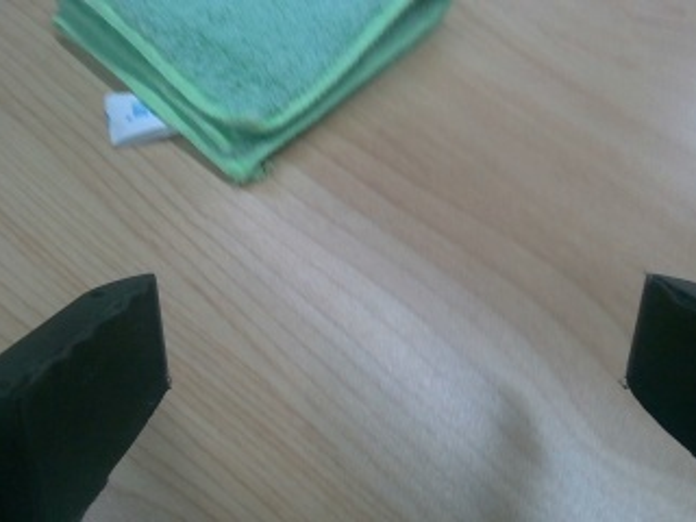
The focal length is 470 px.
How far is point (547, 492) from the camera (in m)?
0.12
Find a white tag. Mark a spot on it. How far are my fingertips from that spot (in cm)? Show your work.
Where the fingertips would meet: at (391, 288), depth ≈ 11.2 cm
White tag: at (133, 120), depth ≈ 17.1 cm
Forward = object depth − fingertip depth = 17.1 − 11.2 = 5.9 cm
Right of the fingertips ≈ -8.9 cm
Down from the fingertips ≈ -5.7 cm
Total distance = √(forward² + right² + down²) = √(5.9² + (-8.9)² + (-5.7)²) = 12.1 cm
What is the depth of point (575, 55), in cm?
19.5
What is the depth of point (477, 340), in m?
0.14
